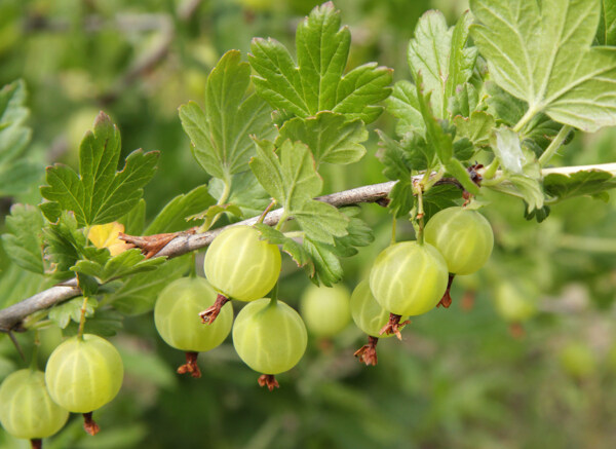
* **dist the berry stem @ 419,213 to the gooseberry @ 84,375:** 3 in.
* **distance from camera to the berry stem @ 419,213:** 7 in.
